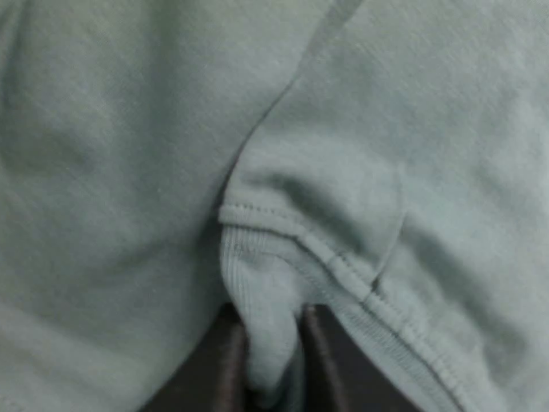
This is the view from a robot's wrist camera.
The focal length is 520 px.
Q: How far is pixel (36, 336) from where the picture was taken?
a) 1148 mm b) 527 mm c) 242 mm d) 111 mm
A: d
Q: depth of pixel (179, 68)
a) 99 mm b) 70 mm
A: a
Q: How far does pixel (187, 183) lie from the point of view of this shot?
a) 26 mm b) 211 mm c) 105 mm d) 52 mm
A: c
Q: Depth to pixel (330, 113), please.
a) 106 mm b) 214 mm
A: a
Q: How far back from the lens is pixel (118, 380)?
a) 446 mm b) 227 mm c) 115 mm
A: c
